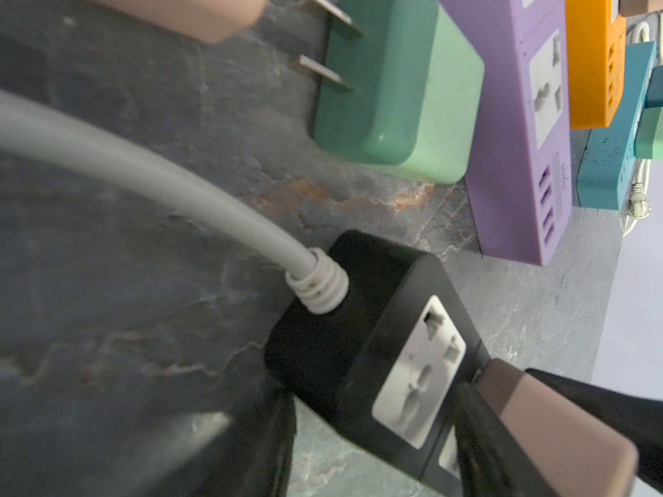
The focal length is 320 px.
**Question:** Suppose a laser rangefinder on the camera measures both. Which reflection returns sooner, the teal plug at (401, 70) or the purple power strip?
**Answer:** the teal plug

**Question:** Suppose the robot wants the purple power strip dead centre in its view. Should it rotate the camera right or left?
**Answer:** right

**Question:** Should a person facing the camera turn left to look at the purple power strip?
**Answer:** yes

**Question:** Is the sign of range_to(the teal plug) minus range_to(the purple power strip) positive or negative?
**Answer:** negative

